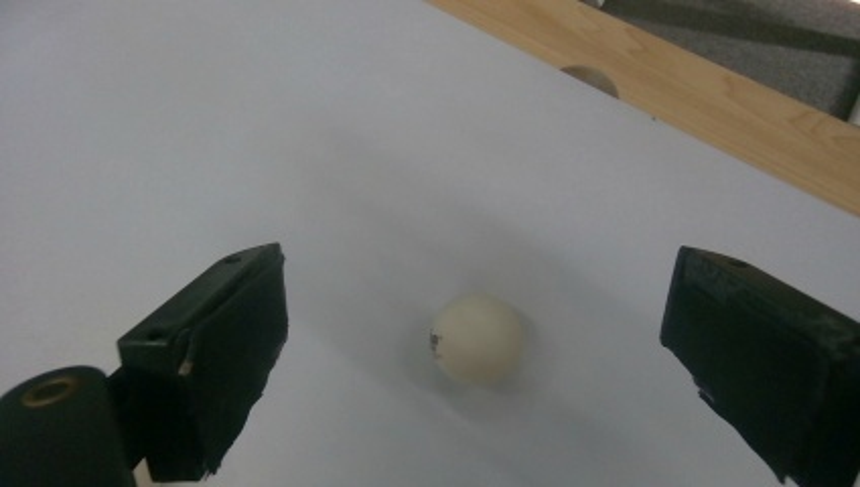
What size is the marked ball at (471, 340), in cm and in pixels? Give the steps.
Actual size ≈ 4.1 cm
Opposite edges: (431, 340), (526, 340)
Size in pixels = 526 − 431 = 95 px
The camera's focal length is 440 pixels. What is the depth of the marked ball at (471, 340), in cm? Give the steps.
Depth = focal length × actual size ÷ size in pixels = 440 × 4.1 ÷ 95 = 19.0 cm
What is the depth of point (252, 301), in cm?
6.9
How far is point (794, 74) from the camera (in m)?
1.201
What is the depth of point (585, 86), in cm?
28.8
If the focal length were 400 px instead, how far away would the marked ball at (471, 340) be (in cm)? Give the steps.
Depth = focal length × actual size ÷ size in pixels = 400 × 4.1 ÷ 95 = 17.3 cm
